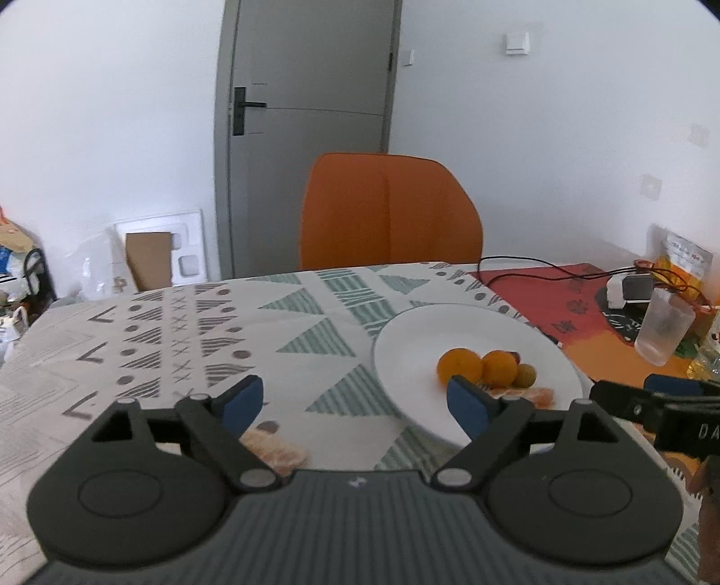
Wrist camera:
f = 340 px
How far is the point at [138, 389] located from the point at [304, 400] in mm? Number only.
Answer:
159
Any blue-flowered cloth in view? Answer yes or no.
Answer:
no
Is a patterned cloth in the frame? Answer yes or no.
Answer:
yes
